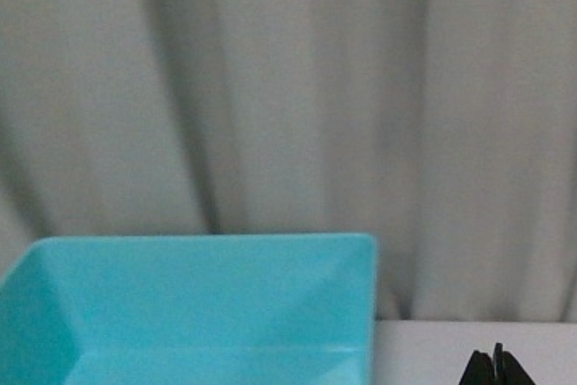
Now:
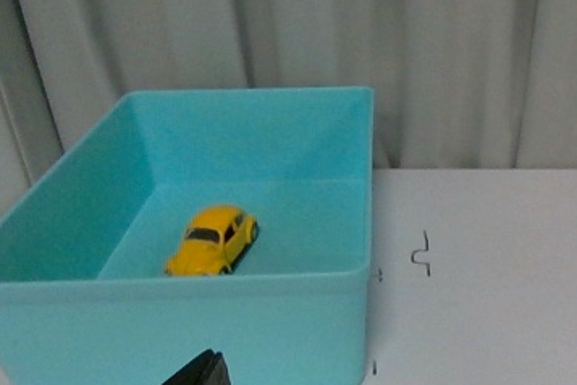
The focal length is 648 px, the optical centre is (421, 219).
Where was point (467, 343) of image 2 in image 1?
out of view
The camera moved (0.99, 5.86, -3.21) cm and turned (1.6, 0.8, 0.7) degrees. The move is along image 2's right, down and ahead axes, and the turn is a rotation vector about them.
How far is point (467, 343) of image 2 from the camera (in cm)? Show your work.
Match in image 1: out of view, so can't triangulate
Depth by eye: about 47.7 cm
